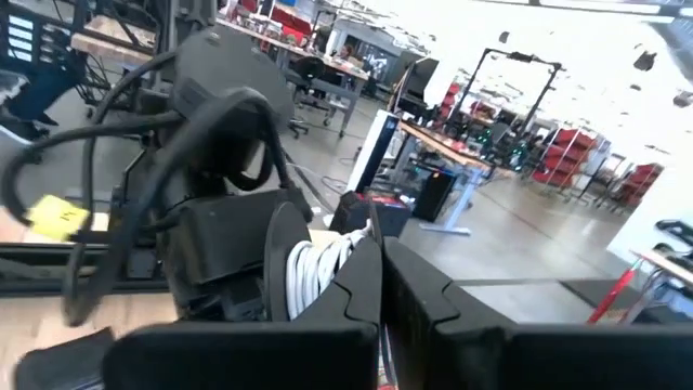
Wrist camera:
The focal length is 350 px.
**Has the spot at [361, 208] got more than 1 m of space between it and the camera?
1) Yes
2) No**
1

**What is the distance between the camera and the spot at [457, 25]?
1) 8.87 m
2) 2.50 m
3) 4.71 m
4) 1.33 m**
3

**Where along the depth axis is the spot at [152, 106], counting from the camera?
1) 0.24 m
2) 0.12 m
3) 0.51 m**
1

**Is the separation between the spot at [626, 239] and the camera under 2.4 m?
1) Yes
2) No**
2

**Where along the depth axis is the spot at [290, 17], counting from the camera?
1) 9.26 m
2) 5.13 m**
2

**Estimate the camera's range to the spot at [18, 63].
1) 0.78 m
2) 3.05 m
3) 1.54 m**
3

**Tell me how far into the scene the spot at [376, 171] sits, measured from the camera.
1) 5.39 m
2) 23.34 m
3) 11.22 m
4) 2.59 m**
4

